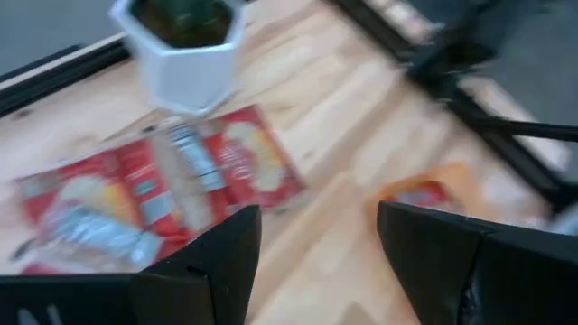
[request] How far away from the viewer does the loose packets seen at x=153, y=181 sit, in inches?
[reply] 15.1 inches
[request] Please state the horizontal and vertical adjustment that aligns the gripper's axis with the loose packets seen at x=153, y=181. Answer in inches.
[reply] 7.6 inches to the left, 3.7 inches down
